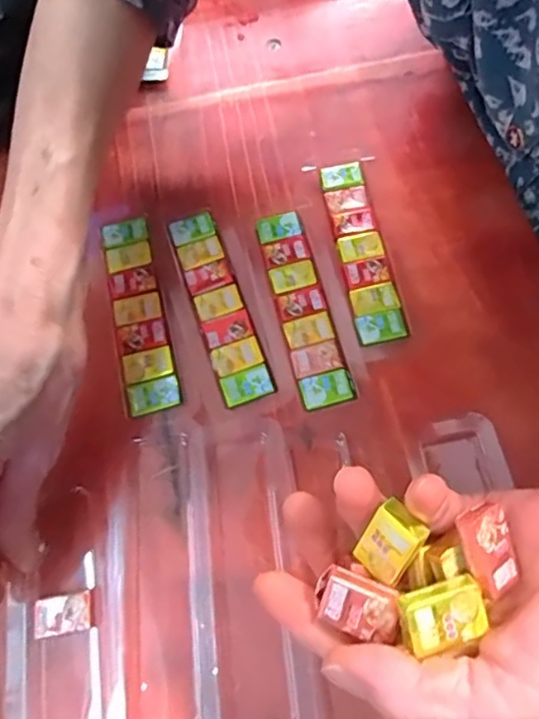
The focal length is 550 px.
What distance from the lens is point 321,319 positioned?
30.1 centimetres

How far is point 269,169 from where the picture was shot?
346 mm

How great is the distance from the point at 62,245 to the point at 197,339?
9.1 centimetres

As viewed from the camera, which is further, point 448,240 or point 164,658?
point 448,240

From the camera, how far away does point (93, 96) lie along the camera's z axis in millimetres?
243

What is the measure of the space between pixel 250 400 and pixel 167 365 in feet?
0.161

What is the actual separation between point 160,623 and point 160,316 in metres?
0.149

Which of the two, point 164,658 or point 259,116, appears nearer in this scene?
point 164,658

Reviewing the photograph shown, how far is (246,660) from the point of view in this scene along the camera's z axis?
10.17 inches

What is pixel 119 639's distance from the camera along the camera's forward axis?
0.263 m

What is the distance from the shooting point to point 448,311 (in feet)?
1.008

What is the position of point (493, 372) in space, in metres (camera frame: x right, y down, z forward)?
(0.120, 0.006, 0.293)

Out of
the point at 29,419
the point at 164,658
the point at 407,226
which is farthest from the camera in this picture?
the point at 407,226

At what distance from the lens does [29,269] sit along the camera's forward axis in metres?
0.234

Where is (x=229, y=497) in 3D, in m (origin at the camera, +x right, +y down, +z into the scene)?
(-0.019, 0.067, 0.281)

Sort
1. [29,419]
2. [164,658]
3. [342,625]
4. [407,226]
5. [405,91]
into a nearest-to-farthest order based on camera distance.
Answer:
1. [342,625]
2. [29,419]
3. [164,658]
4. [407,226]
5. [405,91]

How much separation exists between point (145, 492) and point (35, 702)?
9.3 centimetres

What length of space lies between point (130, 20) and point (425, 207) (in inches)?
7.50

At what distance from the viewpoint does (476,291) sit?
30.8cm

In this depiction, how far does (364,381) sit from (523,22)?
185 mm

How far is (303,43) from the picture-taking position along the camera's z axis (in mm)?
387

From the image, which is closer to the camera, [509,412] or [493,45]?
[493,45]

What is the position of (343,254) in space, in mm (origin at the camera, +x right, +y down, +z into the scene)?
(43, -61, 312)
